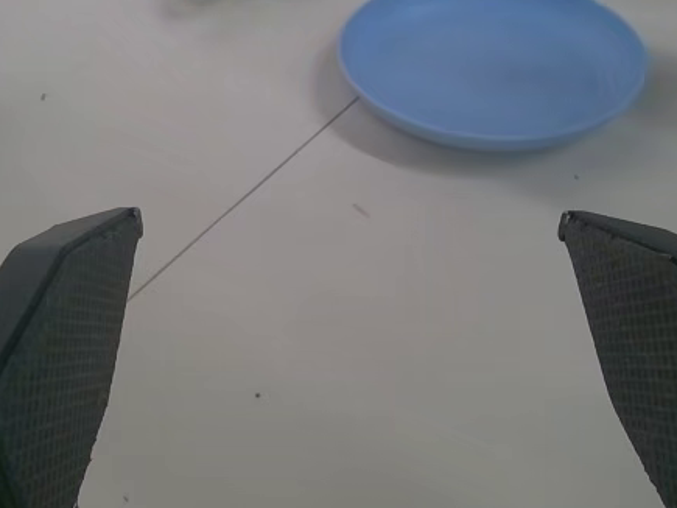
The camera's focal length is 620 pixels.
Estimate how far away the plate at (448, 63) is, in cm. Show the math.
Actual size ≈ 19.0 cm
Endpoints: (340, 63), (648, 63)
Size in the image = 648 − 340 = 308 px
Depth = focal length × actual size / size in the image = 620 × 19.0 / 308 = 38.2 cm
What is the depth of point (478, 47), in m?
0.435
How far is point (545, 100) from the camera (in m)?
0.386
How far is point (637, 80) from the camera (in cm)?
36.1
